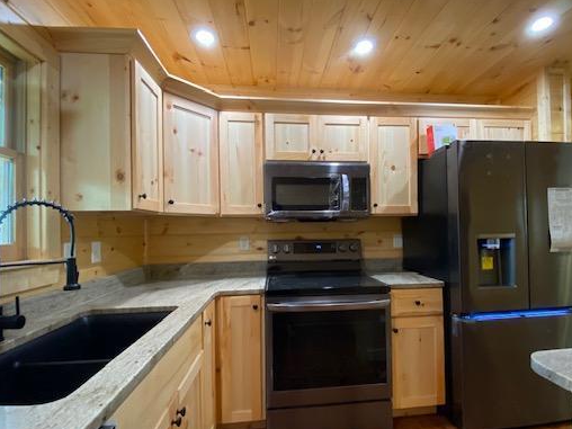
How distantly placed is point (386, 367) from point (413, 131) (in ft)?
5.68

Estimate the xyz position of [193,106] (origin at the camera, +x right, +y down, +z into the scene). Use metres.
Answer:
(-0.62, -0.72, 2.11)

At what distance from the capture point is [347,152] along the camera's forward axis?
2283mm

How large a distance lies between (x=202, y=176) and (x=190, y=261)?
2.42ft

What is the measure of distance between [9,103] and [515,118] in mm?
3250

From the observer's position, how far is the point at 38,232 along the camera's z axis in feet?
4.82

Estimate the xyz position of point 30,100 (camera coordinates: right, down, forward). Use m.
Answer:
(-1.17, -0.52, 1.49)

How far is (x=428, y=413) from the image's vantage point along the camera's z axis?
1968 millimetres

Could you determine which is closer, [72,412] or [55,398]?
[72,412]

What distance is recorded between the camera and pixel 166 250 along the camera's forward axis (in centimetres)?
245

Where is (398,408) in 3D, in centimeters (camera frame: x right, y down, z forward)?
(74, 128, 188)

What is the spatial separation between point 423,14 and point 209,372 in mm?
2360

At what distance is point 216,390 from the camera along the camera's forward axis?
6.03 feet

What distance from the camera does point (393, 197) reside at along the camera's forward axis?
2287 millimetres

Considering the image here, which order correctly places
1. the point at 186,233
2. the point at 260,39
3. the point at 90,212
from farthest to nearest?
1. the point at 186,233
2. the point at 260,39
3. the point at 90,212

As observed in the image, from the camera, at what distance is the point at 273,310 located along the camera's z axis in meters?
1.79

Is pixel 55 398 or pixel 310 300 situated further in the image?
pixel 310 300

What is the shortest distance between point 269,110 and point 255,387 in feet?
6.26

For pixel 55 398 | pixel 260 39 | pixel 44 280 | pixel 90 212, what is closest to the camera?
pixel 55 398

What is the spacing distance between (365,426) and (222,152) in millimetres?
2047

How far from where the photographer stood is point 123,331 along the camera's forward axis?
1457 mm

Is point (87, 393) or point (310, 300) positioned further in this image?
point (310, 300)

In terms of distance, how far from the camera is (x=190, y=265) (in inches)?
96.3
